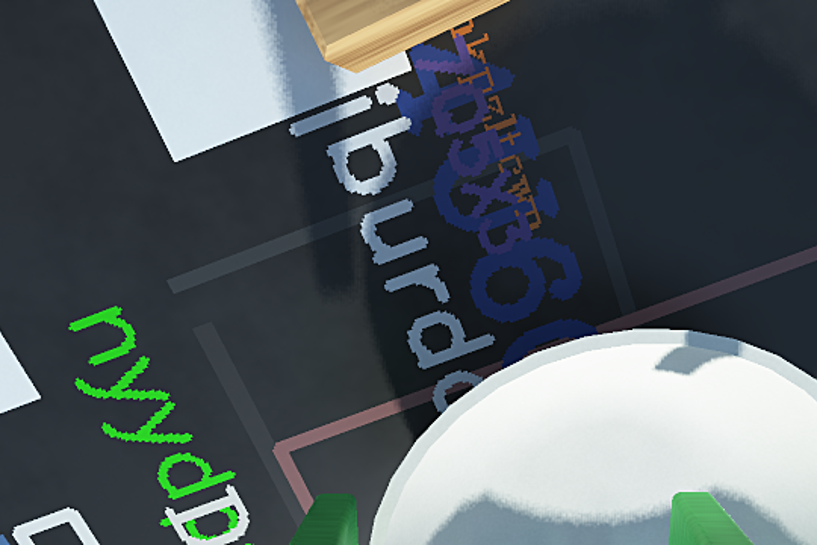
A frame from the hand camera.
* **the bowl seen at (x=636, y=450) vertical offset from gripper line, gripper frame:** up 6 millimeters
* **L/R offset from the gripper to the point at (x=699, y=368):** right 40 millimeters
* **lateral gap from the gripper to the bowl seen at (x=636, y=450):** right 32 millimeters
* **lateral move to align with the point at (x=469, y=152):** left 9 millimeters
